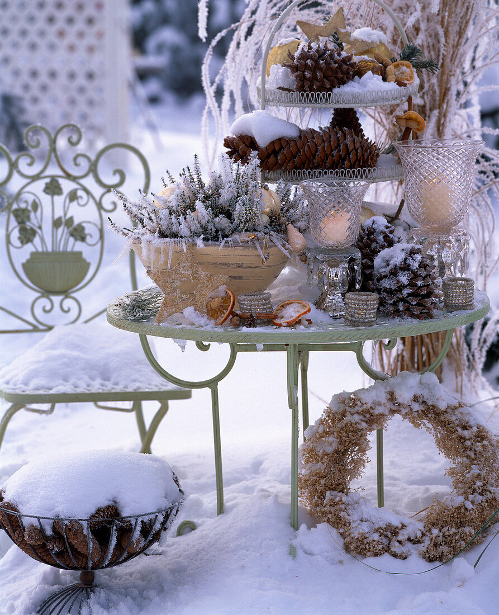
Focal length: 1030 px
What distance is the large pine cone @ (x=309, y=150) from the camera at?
The estimated depth of the large pine cone @ (x=309, y=150) from the camera is 172.2 centimetres.
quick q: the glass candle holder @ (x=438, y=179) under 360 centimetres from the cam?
yes
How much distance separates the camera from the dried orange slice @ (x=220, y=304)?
The dried orange slice @ (x=220, y=304) lies at roughly 160.4 centimetres from the camera.
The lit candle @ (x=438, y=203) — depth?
The z-distance from the camera to the lit candle @ (x=438, y=203) is 169.5 centimetres.
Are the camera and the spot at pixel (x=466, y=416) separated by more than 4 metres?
no
